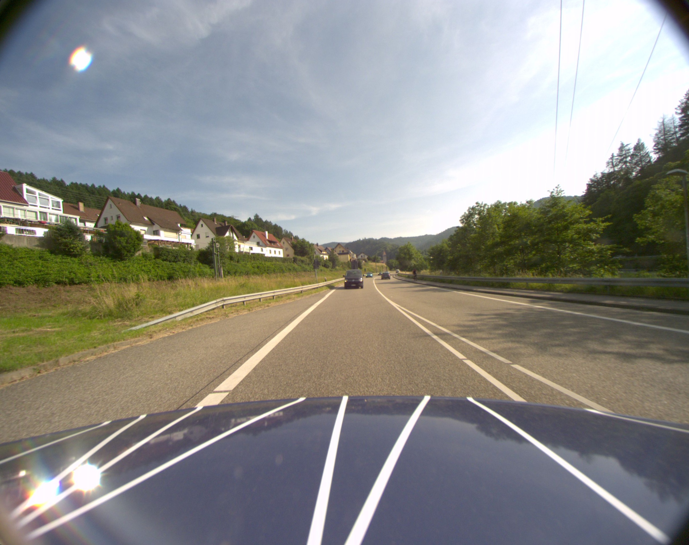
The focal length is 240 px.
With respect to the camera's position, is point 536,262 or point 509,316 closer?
point 509,316

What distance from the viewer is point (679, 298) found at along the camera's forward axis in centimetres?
858

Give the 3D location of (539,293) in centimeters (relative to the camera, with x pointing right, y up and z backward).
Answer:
(1053, -100, -1315)

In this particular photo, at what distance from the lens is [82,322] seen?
311 inches

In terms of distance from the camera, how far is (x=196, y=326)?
8160mm

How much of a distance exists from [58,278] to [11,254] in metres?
4.28

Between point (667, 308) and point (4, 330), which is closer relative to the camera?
point (4, 330)

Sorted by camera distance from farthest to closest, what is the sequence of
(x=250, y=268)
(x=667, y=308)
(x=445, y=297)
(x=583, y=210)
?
(x=250, y=268) > (x=583, y=210) > (x=445, y=297) > (x=667, y=308)

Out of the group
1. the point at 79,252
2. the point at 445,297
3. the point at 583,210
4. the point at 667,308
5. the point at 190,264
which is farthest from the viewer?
the point at 190,264

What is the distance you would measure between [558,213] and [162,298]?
2687 cm

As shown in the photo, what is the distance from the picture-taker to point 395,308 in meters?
11.2

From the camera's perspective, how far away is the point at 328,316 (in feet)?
31.4

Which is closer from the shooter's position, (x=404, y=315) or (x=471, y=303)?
(x=404, y=315)

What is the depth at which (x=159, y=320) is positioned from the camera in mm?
8871

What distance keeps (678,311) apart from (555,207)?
1612 centimetres

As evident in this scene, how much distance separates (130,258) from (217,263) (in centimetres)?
965

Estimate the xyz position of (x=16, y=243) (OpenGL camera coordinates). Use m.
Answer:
(-31.37, 3.00, -23.04)

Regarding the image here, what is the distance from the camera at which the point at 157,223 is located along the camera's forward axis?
1825 inches

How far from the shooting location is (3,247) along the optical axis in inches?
832

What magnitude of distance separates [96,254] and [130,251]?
122 inches

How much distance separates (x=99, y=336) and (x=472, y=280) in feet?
70.3

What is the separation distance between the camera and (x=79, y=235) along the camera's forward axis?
2589cm

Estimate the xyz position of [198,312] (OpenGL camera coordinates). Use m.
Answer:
(-5.43, -1.38, -8.91)
